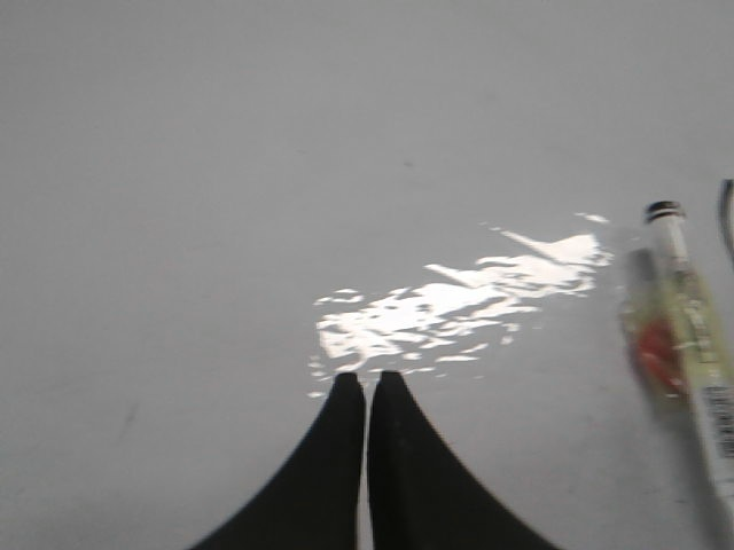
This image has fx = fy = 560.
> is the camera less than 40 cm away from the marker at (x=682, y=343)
yes
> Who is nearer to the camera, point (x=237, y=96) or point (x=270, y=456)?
point (x=270, y=456)
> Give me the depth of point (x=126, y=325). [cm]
I'd estimate 24.8 cm.
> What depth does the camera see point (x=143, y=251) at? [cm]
26.6 cm from the camera.
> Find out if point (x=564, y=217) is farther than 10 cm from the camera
yes
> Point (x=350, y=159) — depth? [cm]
Roughly 29.0 cm from the viewpoint.
